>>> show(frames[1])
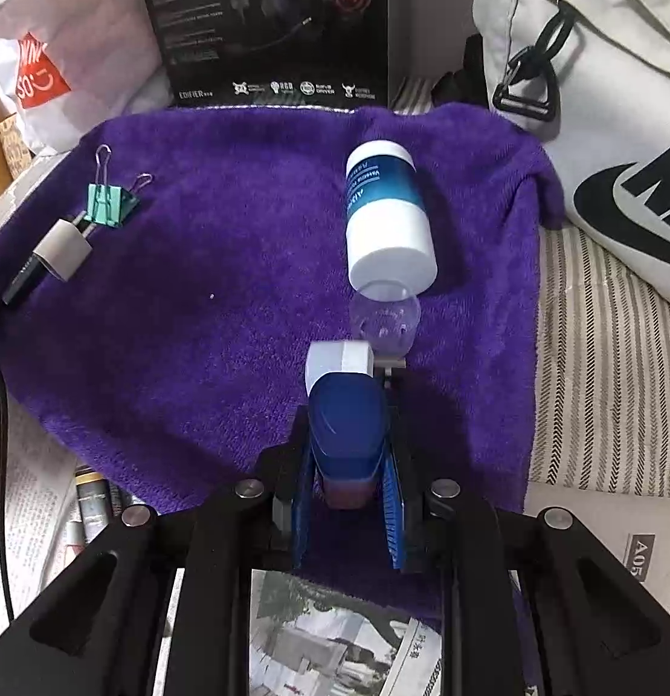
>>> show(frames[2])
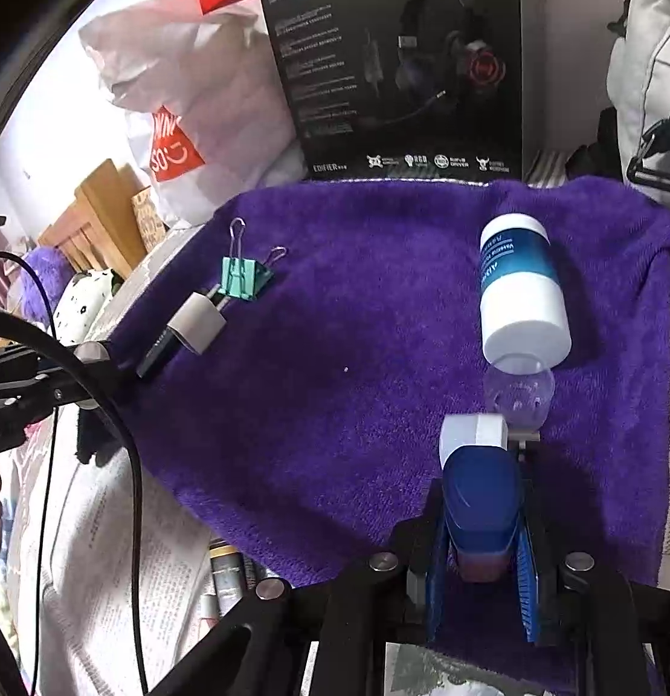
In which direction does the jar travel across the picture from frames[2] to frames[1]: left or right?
left
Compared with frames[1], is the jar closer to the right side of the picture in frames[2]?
yes
